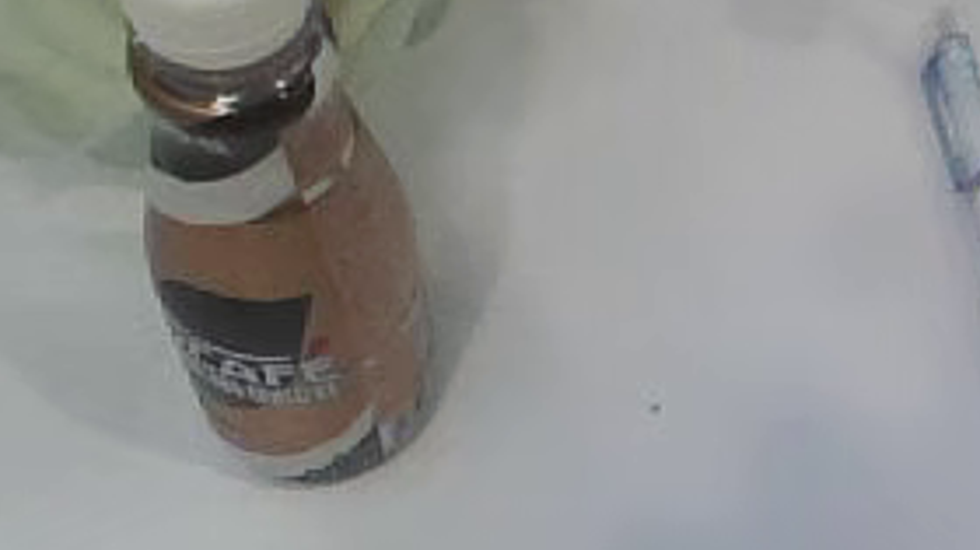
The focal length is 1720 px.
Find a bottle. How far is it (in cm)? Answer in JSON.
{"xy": [281, 246], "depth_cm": 34.0}
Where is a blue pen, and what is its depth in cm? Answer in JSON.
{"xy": [953, 71], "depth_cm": 48.0}
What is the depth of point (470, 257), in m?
0.458
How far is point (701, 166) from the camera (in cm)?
47.5
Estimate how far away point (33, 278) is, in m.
0.450
